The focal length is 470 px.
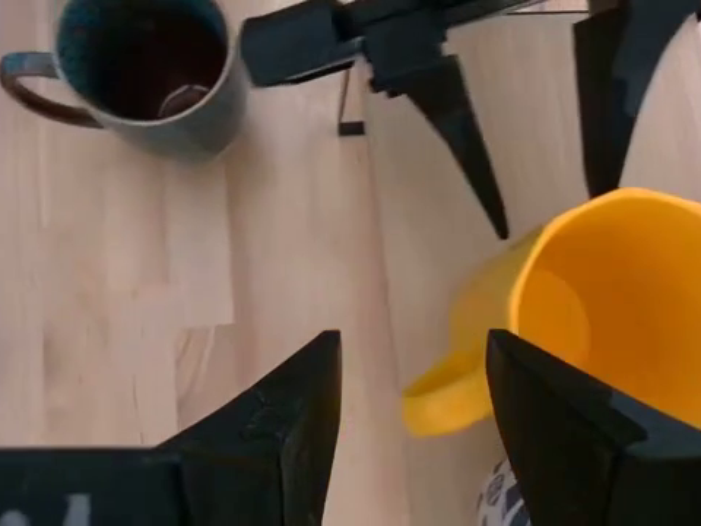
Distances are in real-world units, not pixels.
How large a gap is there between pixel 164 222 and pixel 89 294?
75 mm

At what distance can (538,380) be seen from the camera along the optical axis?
0.077 meters

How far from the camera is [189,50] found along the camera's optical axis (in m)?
0.337

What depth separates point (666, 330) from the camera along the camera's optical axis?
0.176 m

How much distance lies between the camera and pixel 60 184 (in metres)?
0.374

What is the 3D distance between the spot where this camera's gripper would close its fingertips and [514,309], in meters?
0.038

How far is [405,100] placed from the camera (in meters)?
0.243

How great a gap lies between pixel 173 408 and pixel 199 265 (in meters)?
0.107

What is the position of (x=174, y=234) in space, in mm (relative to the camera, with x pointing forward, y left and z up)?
(374, 135, 22)

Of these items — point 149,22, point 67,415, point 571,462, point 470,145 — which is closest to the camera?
point 571,462

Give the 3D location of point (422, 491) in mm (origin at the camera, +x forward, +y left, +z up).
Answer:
(219, -34, -106)

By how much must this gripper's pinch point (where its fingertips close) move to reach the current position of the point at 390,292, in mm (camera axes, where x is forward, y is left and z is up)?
(122, -3, 4)

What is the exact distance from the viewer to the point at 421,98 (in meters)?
0.163

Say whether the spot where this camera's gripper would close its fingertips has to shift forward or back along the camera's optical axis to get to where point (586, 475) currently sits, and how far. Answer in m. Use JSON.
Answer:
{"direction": "back", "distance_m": 0.045}

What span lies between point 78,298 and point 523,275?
0.341 metres

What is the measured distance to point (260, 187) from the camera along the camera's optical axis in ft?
1.256

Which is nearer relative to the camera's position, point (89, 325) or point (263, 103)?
point (89, 325)

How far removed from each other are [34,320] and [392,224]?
0.287 metres

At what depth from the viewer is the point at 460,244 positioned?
235mm

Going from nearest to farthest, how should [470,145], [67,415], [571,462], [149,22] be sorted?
[571,462] < [470,145] < [149,22] < [67,415]

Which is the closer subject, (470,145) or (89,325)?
(470,145)

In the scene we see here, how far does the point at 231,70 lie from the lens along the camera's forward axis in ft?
0.918

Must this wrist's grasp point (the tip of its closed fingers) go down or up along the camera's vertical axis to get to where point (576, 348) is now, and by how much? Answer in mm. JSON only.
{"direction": "down", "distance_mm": 23}

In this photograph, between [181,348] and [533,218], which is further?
[181,348]

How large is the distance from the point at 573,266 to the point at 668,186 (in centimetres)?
9.1

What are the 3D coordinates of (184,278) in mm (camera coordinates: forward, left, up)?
(369, 125, -12)

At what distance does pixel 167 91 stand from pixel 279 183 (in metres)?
0.108
